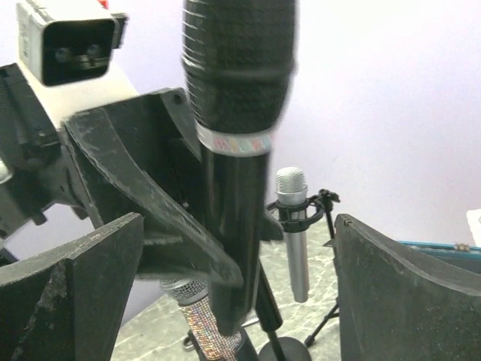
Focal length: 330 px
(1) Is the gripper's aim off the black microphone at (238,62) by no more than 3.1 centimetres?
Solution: Nope
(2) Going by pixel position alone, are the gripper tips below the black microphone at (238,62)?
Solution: Yep
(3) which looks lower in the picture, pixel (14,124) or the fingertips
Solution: The fingertips
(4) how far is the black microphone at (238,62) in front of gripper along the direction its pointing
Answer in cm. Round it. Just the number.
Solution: 2
